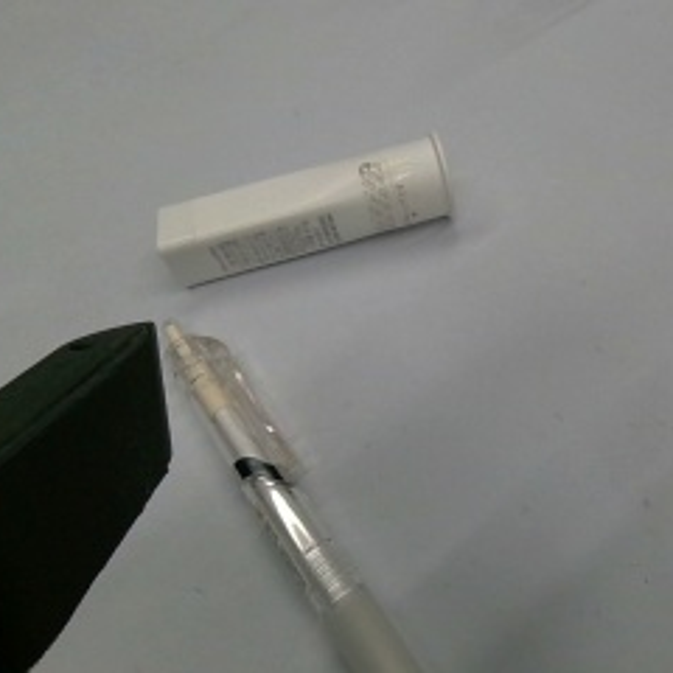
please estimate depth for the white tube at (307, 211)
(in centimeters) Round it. Approximately 18 centimeters
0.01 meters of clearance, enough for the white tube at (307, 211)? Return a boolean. False
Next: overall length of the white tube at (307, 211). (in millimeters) Approximately 87 millimeters
